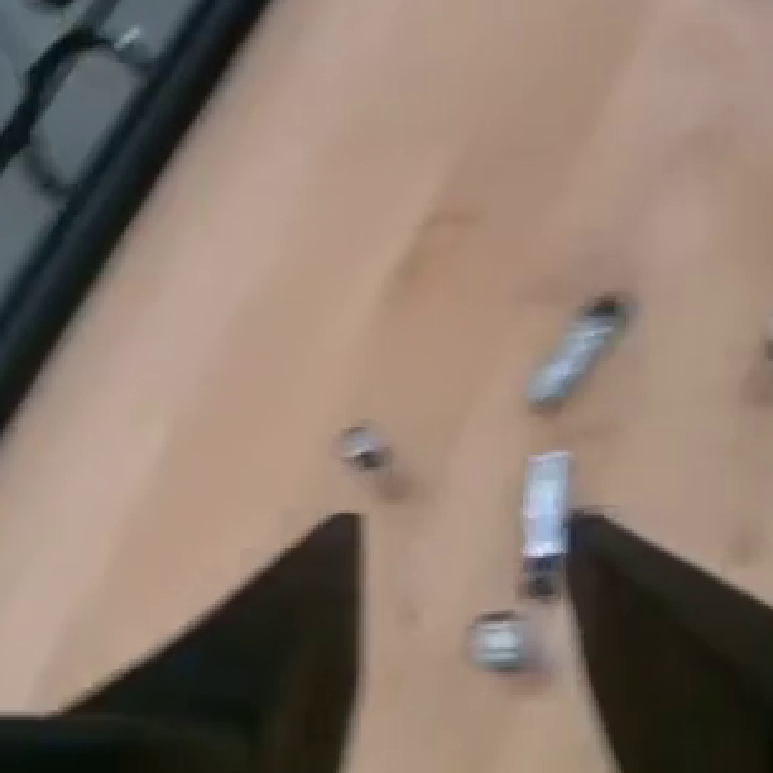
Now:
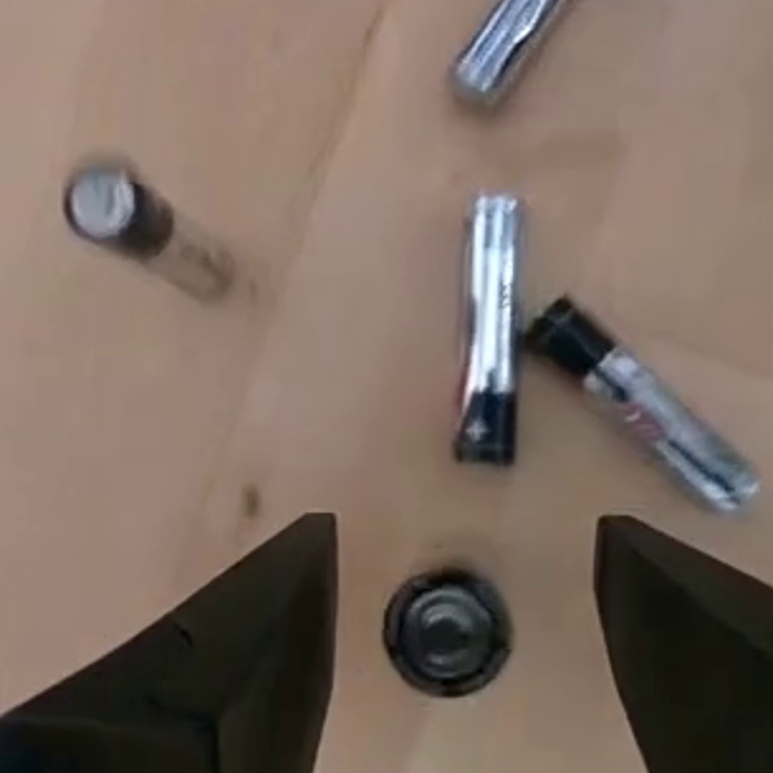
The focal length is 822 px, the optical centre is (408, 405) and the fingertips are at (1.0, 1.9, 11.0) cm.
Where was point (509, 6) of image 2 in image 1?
[558, 359]
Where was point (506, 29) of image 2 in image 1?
[557, 369]
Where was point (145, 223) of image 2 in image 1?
[373, 456]
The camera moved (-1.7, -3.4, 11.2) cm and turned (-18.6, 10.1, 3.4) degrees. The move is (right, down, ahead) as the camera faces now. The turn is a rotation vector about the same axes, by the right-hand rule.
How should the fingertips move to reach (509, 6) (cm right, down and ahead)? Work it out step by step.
In image 1: (558, 359)
Lens distortion: small
Without the rotation = (558, 359) rotated by (18.6, -10.1, -3.4) degrees = (405, 74)
Shift in x = 405 - 509 = -104 px
Pixels from centre = 405 - 408 = -3 px
Depth = (focal length × move right - pixels from centre × move ahead) / shift = (822 × (-1.7) - (-3) × 11.2) / (-104) = (-1397.4 - (-33.6)) / (-104) = -1363.8 / (-104) = 13.1 cm
Right of the camera = (x - centre x) × depth / focal length = (509 - 408) × 13.1 / 822 = 1.6 cm
Down from the camera = (y - centre y) × depth / focal length = (6 - 405) × 13.1 / 822 = -6.4 cm
From the fingertips = (right, down, depth) - fingertips = (1.6, -6.4, 13.1) - (1.0, 1.9, 11.0) = (0.6, -8.3, 2.1) cm
Between the fingers? no
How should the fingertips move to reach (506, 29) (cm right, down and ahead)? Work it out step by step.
In image 1: (557, 369)
Lens distortion: small
Without the rotation = (557, 369) rotated by (18.6, -10.1, -3.4) degrees = (404, 85)
Shift in x = 404 - 506 = -102 px
Pixels from centre = 404 - 408 = -4 px
Depth = (focal length × move right - pixels from centre × move ahead) / shift = (822 × (-1.7) - (-4) × 11.2) / (-102) = (-1397.4 - (-44.8)) / (-102) = -1352.6 / (-102) = 13.3 cm
Right of the camera = (x - centre x) × depth / focal length = (506 - 408) × 13.3 / 822 = 1.6 cm
Down from the camera = (y - centre y) × depth / focal length = (29 - 405) × 13.3 / 822 = -6.1 cm
From the fingertips = (right, down, depth) - fingertips = (1.6, -6.1, 13.3) - (1.0, 1.9, 11.0) = (0.6, -8.0, 2.3) cm
Between the fingers? no
